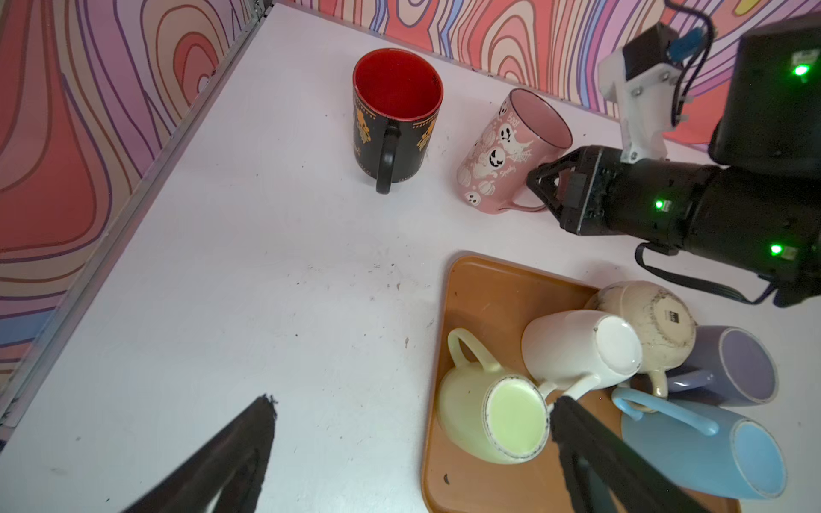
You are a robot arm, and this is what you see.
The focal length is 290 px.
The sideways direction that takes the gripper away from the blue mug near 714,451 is left.
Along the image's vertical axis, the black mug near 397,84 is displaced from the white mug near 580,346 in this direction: up.
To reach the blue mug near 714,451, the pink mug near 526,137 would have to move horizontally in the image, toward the right.
